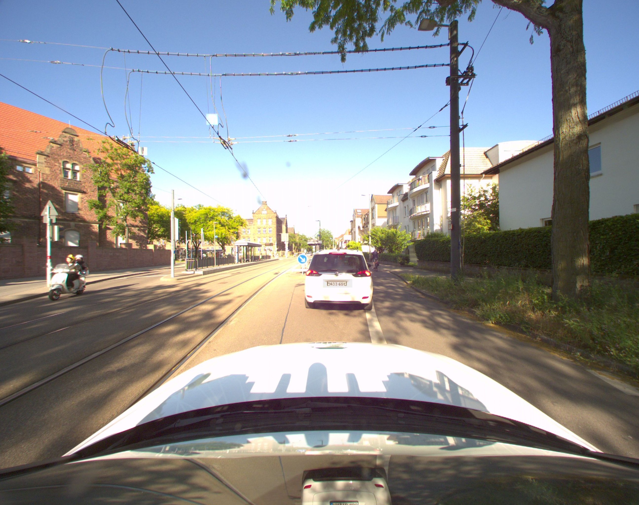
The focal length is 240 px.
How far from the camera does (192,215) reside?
54.6m

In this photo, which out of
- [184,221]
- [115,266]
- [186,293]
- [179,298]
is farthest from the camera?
[184,221]

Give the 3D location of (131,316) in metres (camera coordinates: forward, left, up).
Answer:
(6.12, 4.92, -1.65)

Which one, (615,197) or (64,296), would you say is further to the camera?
(615,197)

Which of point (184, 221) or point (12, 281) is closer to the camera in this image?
point (12, 281)

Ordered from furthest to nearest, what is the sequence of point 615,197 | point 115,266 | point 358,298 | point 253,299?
point 115,266
point 615,197
point 253,299
point 358,298

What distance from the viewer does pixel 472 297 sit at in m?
5.76

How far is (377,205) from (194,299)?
150ft

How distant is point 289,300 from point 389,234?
23.7 meters

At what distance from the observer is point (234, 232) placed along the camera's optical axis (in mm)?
59749

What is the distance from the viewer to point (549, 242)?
4810 mm

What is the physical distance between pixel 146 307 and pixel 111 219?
3307 cm

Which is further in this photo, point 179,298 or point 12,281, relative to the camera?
point 12,281

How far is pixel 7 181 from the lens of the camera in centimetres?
1674

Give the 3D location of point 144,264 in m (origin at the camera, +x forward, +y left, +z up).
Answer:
(28.00, 21.02, -1.59)

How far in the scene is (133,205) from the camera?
30309 mm

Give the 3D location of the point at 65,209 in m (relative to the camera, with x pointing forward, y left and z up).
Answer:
(30.21, 32.64, 5.22)

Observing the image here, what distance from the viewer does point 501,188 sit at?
16.8m

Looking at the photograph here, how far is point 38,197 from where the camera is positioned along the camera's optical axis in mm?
28563

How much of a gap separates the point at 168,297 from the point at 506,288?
419 inches

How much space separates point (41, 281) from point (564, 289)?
75.0 ft

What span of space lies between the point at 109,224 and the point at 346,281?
139 ft

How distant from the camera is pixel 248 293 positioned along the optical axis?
9.37 m
